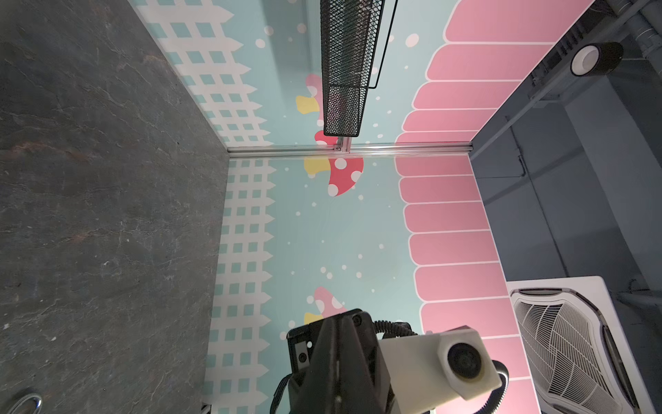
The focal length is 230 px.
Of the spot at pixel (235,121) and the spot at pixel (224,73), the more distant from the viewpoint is the spot at pixel (235,121).
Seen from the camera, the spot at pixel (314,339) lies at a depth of 0.178 metres.
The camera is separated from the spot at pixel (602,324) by 1.384 metres.
